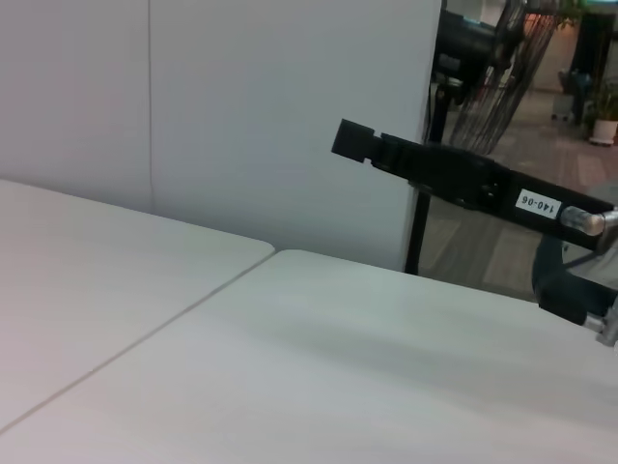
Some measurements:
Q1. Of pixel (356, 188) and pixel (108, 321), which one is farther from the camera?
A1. Pixel (356, 188)

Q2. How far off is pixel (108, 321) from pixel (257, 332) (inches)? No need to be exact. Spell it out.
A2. Five inches

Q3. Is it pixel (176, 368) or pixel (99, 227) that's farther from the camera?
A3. Pixel (99, 227)

